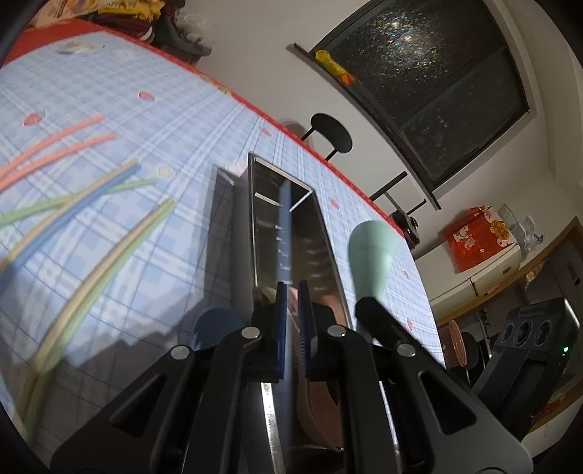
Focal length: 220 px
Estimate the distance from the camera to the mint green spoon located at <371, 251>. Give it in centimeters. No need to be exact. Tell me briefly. Estimated at 14cm.
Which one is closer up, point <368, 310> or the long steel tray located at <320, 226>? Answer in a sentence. Point <368, 310> is closer.
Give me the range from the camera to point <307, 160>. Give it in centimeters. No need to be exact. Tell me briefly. Roughly 44cm.
